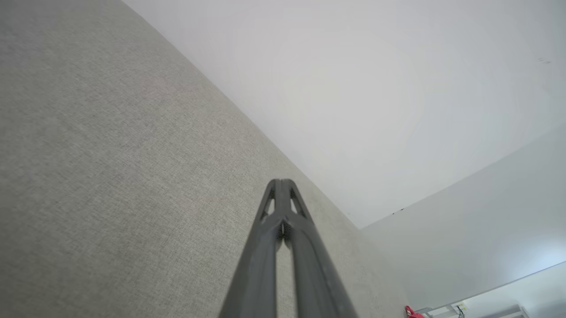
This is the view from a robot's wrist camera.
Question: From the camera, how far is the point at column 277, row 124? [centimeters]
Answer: 67.8 cm

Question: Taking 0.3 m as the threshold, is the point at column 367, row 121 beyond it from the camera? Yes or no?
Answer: yes

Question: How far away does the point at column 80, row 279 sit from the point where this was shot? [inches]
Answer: 5.3 in

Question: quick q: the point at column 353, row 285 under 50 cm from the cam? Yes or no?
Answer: yes

